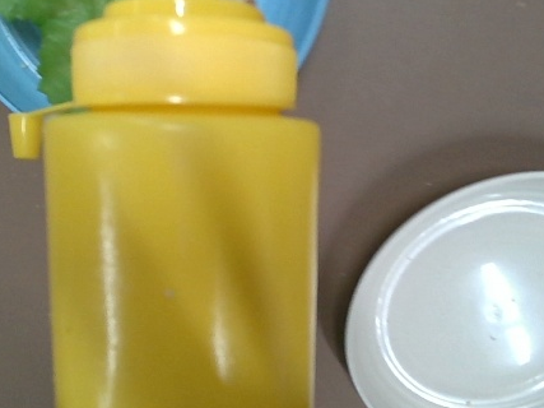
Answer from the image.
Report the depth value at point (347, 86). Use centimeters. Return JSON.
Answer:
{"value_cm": 28}
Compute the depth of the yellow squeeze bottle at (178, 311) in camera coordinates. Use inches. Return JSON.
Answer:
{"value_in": 3}
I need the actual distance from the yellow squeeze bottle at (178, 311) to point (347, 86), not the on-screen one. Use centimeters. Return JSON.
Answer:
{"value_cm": 23}
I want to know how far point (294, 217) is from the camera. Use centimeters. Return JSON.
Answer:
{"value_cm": 8}
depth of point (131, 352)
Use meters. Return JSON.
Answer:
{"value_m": 0.08}
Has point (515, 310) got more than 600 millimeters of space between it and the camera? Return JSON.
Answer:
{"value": false}
